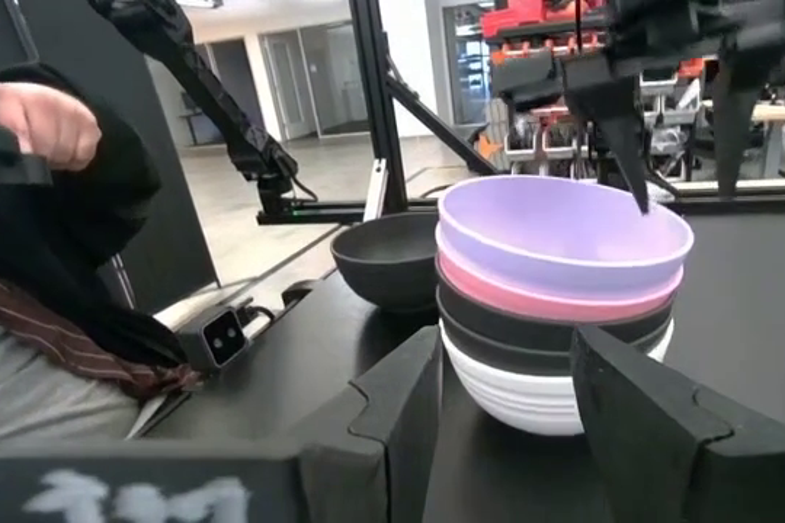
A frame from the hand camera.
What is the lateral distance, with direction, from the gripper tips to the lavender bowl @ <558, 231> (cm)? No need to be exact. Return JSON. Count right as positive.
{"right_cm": 6}
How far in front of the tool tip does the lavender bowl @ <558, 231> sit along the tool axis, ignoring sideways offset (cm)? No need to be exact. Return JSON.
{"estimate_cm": 23}
